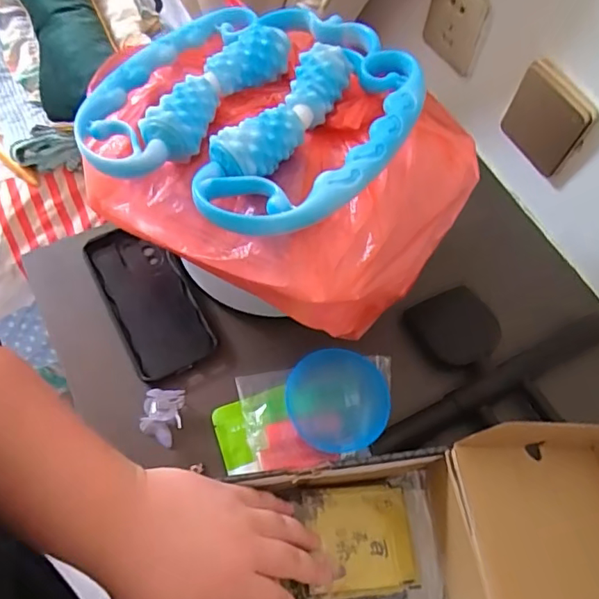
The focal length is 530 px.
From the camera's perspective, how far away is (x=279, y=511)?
0.358 metres

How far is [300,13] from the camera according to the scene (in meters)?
0.448

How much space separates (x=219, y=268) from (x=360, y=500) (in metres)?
0.204

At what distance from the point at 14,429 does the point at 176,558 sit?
0.114 m

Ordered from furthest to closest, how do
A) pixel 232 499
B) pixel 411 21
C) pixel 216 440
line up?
1. pixel 411 21
2. pixel 216 440
3. pixel 232 499

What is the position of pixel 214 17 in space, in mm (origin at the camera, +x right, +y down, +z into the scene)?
(-72, -240, 449)

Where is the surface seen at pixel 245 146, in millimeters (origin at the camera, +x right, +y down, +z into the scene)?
(-35, -98, 339)

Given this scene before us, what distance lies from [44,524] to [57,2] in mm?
833

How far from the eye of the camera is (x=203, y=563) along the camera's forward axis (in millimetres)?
303

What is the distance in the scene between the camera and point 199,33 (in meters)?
0.434

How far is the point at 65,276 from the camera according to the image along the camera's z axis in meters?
0.533

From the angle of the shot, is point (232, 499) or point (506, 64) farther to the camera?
point (506, 64)

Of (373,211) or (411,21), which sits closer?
(373,211)

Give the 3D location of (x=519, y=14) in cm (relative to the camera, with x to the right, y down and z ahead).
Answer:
(21.8, -28.2, 52.0)

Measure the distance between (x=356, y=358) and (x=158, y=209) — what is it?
20.7cm

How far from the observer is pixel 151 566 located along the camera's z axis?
29.2cm

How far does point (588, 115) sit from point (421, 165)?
21.4 cm

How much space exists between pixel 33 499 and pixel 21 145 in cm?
66.6

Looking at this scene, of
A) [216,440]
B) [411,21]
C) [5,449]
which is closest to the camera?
[5,449]

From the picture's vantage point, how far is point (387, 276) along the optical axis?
14.72 inches

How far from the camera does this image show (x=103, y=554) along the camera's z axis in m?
0.288

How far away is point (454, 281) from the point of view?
0.539m

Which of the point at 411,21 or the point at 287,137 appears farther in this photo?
the point at 411,21
